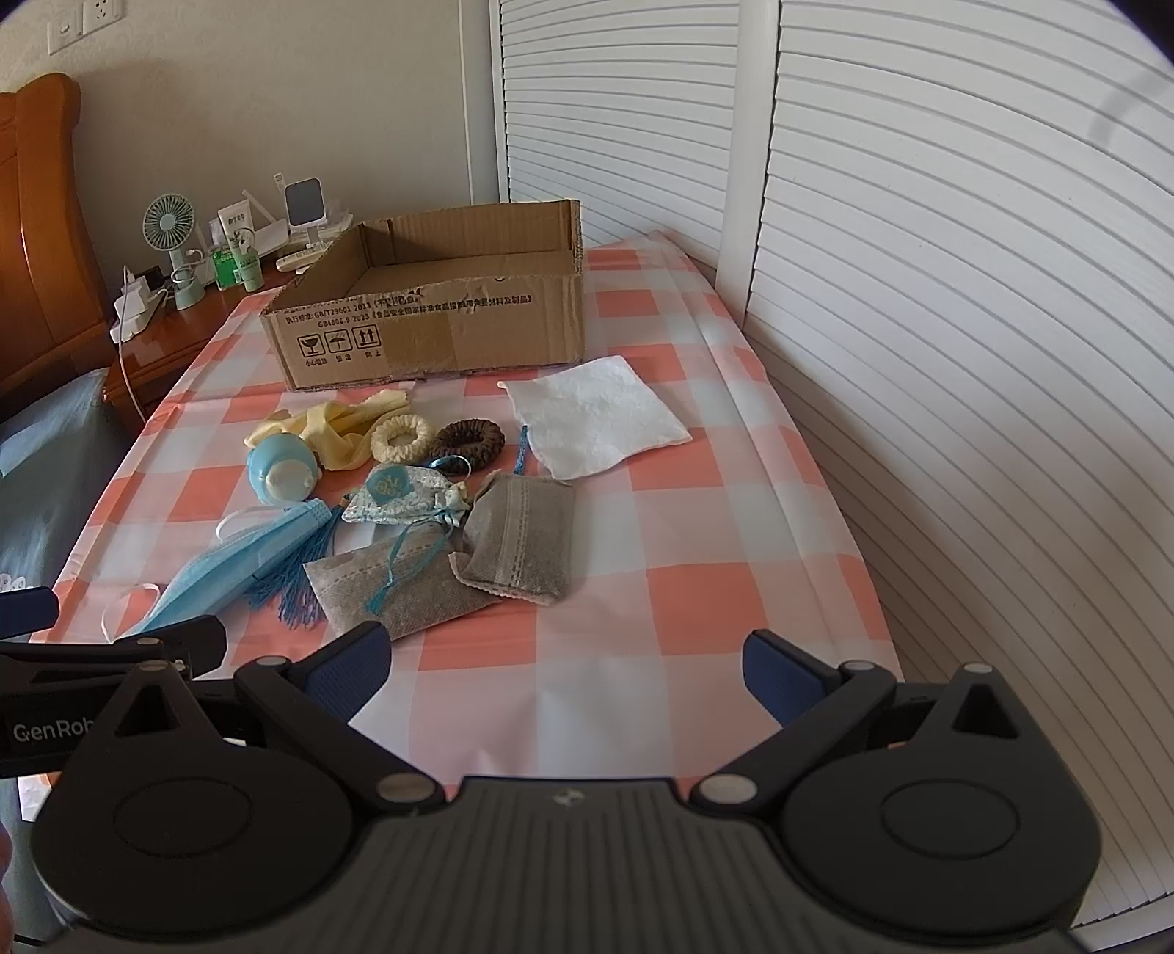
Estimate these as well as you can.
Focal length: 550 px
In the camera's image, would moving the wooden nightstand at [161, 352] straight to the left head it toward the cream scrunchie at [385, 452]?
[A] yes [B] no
[B] no
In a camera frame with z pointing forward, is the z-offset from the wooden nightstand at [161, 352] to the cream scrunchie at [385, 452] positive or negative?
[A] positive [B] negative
[B] negative
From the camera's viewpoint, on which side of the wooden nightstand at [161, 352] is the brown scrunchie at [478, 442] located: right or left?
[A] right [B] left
[A] right
